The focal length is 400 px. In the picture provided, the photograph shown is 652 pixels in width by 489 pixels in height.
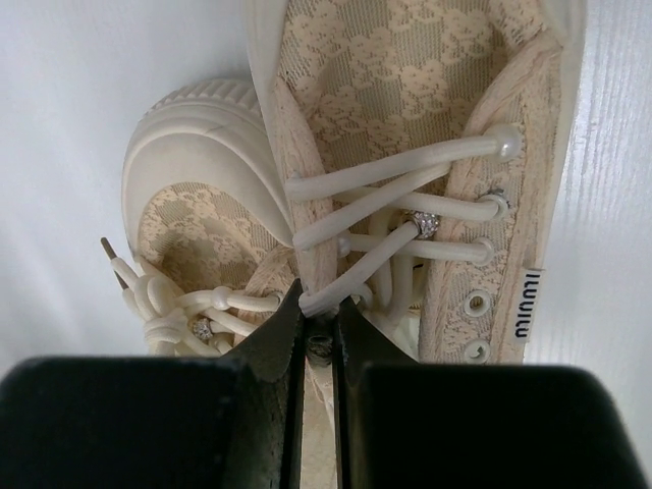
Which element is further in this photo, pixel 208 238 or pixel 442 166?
pixel 208 238

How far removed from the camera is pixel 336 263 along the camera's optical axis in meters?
0.118

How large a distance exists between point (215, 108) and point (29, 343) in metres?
0.277

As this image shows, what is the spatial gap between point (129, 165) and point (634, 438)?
0.602 feet

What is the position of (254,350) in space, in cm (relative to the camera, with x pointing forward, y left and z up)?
(8.5, 1.6, -2.3)

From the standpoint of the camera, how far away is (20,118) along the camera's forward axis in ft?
0.721

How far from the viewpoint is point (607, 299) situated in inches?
7.43

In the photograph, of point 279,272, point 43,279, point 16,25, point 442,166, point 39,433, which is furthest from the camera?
point 43,279

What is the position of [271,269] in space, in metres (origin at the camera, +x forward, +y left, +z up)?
(0.162, 0.023, -0.010)

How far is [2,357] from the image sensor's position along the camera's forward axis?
32.8 centimetres

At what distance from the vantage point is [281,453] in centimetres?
6.5

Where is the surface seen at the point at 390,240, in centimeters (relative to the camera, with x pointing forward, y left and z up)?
(11.2, -1.8, 0.1)

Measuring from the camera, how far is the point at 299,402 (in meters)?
0.094

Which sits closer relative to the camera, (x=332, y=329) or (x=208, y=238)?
(x=332, y=329)

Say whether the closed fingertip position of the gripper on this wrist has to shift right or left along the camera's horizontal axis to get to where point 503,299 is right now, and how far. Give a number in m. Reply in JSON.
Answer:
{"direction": "right", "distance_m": 0.056}

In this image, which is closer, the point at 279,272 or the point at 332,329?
the point at 332,329

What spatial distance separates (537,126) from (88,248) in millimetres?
256

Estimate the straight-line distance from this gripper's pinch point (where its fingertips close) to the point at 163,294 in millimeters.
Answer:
70

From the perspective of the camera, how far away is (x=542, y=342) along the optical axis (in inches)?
8.14

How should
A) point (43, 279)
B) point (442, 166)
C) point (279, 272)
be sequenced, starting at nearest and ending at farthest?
point (442, 166) → point (279, 272) → point (43, 279)

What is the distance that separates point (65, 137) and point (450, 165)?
21.3 cm

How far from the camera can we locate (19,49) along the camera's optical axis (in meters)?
0.201

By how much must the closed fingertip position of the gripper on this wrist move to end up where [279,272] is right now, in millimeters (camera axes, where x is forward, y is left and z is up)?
(12, 17, 6)

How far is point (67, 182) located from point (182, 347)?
138mm

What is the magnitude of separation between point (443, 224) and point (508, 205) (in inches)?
0.72

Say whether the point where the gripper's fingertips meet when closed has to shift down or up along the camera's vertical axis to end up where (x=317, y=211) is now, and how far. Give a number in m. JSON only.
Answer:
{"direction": "up", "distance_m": 0.027}

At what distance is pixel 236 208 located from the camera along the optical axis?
16.4 cm
